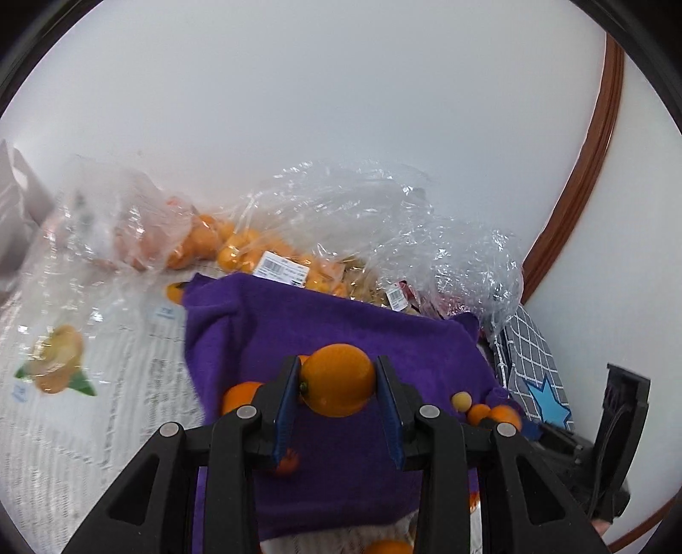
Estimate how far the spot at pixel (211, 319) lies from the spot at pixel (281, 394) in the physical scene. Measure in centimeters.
It's about 12.6 centimeters.
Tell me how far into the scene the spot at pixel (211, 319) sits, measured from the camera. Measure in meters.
0.184 meters.
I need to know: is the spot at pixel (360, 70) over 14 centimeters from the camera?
yes
